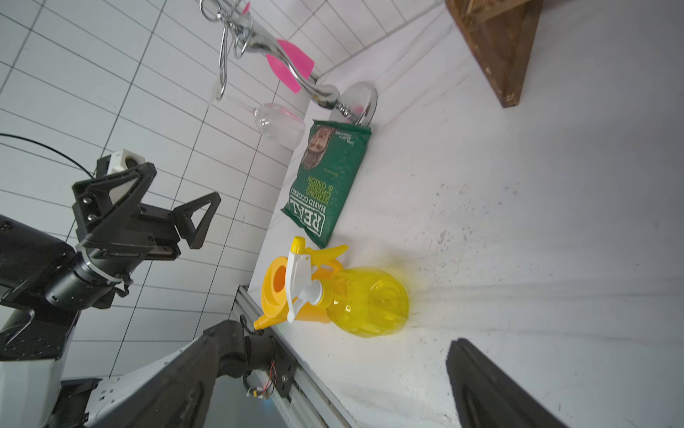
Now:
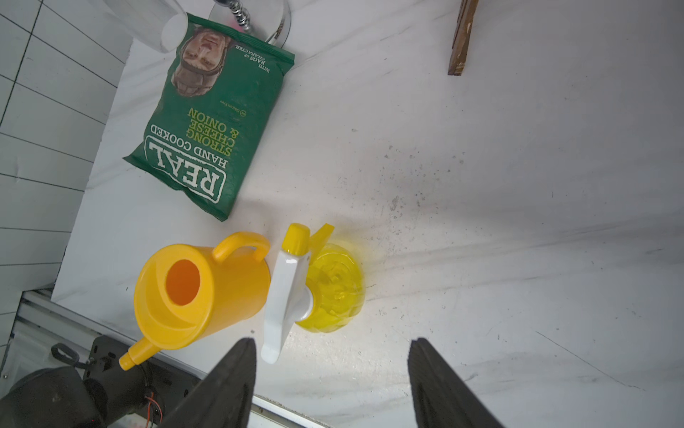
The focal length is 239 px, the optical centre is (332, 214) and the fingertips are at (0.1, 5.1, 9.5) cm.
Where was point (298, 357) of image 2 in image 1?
[354, 363]
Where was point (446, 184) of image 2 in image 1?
[495, 218]
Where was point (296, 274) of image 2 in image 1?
[296, 265]
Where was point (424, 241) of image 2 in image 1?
[469, 276]
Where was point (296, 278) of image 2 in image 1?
[297, 267]
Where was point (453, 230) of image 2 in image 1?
[502, 266]
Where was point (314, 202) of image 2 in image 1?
[378, 236]
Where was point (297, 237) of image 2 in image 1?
[298, 242]
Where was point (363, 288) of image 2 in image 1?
[408, 314]
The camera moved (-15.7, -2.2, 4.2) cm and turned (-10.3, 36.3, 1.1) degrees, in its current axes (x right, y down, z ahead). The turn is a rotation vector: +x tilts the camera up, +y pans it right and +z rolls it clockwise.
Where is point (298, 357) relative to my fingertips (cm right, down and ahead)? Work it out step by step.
Same point in image 1: (354, 363)
Lens distortion: small
Without the rotation = (354, 363) rotated by (10.3, -36.3, -1.1) degrees = (197, 326)
Disparity in x = 197 − 298 = -101 px
Pixels from centre = 197 − 332 = -135 px
Depth = (focal length × move right − pixels from centre × move ahead) / disparity = (239 × (-15.7) − (-135) × 4.2) / (-101) = (-3752.3 − (-567)) / (-101) = -3185.3 / (-101) = 31.5 cm
Right of the camera ≈ -4.5 cm
Down from the camera ≈ 17.6 cm
From the fingertips = (right, down, depth) − fingertips = (-4.5, 17.6, 31.5) − (0.1, 5.1, 9.5) = (-4.6, 12.5, 22.0) cm
If I closed now, would that point be between the fingertips? no
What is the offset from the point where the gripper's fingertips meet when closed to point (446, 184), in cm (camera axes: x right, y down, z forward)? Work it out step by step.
Same point in image 1: (495, 218)
Lens distortion: small
Without the rotation = (495, 218) rotated by (10.3, -36.3, -1.1) degrees = (324, 175)
Disparity in x = 324 − 446 = -122 px
Pixels from centre = 324 − 332 = -8 px
Depth = (focal length × move right − pixels from centre × move ahead) / disparity = (239 × (-15.7) − (-8) × 4.2) / (-122) = (-3752.3 − (-33.6)) / (-122) = -3718.7 / (-122) = 30.5 cm
Right of the camera ≈ 14.6 cm
Down from the camera ≈ -3.5 cm
From the fingertips = (right, down, depth) − fingertips = (14.6, -3.5, 30.5) − (0.1, 5.1, 9.5) = (14.5, -8.6, 21.0) cm
If I closed now, would that point be between the fingertips? no
